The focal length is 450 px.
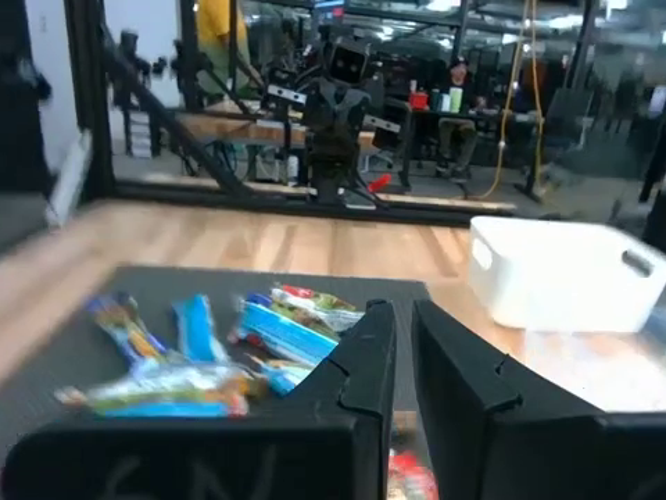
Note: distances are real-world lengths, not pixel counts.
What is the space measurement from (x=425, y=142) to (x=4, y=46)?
133.28 inches

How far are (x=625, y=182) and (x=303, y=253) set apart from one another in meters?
4.842

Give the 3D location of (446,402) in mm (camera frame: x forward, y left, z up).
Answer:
(77, -20, -26)

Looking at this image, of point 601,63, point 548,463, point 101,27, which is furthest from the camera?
point 601,63

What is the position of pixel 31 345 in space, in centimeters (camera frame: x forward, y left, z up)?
(38.4, 24.4, -7.7)

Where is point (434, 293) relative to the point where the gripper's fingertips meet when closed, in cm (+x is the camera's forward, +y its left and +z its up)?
(41.5, -10.1, -3.4)

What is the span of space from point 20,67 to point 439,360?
346.9 centimetres

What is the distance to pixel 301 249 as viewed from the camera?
0.624m

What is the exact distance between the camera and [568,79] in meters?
4.105

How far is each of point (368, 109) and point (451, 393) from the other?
539mm

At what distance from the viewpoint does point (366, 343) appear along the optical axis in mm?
79

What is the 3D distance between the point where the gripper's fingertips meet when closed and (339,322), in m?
0.310

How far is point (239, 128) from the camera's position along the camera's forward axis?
1687 millimetres

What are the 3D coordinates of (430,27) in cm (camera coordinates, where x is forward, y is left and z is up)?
(404.6, -90.0, 204.2)

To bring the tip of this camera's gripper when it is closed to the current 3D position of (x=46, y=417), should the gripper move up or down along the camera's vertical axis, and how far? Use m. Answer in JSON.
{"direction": "down", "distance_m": 0.092}

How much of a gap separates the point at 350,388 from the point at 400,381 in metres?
0.321

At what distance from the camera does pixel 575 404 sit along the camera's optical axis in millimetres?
58

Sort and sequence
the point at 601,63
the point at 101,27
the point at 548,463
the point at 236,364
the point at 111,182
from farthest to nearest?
1. the point at 601,63
2. the point at 111,182
3. the point at 101,27
4. the point at 236,364
5. the point at 548,463

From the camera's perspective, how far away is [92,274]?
1.665 ft

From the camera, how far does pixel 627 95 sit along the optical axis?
13.294 feet

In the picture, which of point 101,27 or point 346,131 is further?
point 101,27

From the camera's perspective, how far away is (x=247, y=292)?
494 mm

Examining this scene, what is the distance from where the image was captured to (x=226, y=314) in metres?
0.448

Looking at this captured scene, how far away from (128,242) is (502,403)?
609mm

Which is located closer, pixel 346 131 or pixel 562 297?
pixel 562 297

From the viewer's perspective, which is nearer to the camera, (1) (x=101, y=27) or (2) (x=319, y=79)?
(2) (x=319, y=79)

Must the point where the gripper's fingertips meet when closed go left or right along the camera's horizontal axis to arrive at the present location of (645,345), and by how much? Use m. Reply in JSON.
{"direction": "right", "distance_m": 0.308}
